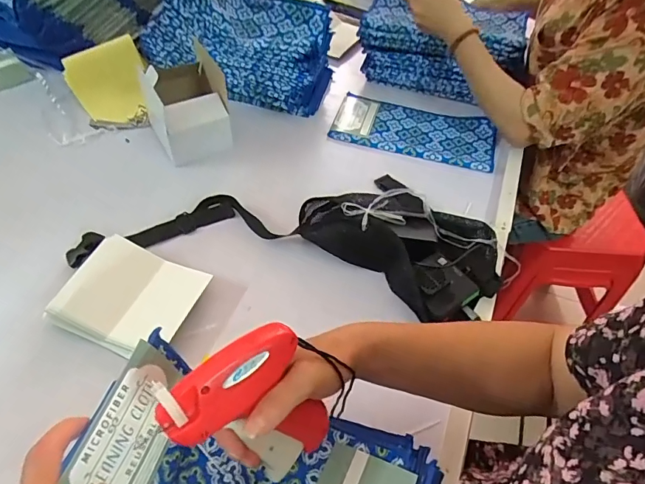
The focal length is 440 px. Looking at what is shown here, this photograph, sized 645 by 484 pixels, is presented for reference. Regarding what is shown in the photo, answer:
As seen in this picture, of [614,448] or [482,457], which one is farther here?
[482,457]

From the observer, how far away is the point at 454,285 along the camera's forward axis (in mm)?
558

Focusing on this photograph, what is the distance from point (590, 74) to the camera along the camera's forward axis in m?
0.622

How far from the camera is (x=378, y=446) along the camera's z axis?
0.367 meters

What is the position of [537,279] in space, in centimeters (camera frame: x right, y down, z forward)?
(48.6, 8.4, 99.4)

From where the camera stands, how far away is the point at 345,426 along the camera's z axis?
0.388 metres

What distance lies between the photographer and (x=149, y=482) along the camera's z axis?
0.335 meters

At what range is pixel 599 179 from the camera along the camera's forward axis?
0.857 metres

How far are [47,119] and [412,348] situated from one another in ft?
2.457

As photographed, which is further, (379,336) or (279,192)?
(279,192)

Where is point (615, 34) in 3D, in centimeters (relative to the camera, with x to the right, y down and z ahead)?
(39.6, -28.0, 59.4)

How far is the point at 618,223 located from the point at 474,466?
0.765 m

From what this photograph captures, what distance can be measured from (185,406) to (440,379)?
0.700ft

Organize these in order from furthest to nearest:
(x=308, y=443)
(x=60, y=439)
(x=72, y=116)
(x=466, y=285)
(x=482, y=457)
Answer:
1. (x=72, y=116)
2. (x=466, y=285)
3. (x=482, y=457)
4. (x=308, y=443)
5. (x=60, y=439)

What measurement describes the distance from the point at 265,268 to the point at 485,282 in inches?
11.53

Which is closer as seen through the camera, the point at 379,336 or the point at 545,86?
the point at 379,336

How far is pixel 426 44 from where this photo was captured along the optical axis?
81.8 cm

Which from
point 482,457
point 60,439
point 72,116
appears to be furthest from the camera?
point 72,116

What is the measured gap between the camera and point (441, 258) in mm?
584

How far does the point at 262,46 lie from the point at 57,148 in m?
0.385

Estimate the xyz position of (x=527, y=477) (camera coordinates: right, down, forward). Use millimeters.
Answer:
(126, 145, 272)

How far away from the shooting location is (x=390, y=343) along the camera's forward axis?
1.179ft

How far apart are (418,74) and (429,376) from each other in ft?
2.195
